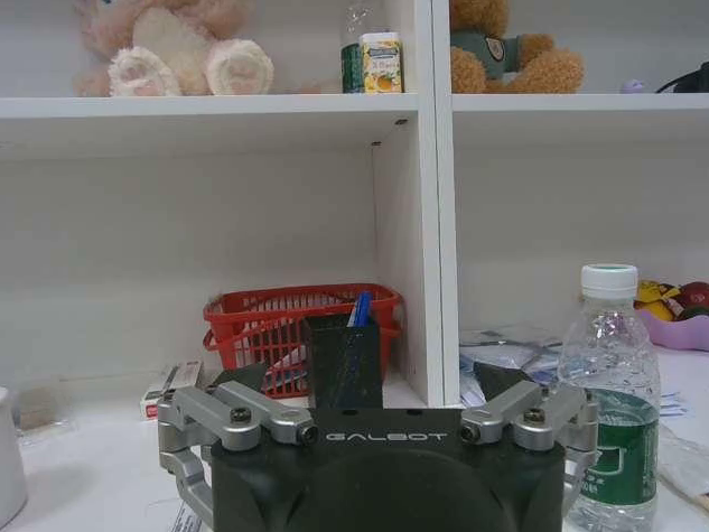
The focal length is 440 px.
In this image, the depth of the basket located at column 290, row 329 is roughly 52.1 centimetres.
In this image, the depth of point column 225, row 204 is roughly 66.5 centimetres.
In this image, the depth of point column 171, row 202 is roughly 65.1 centimetres.
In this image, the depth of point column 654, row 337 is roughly 66.3 centimetres.
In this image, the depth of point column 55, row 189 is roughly 62.1 centimetres.
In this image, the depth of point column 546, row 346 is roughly 60.1 centimetres.
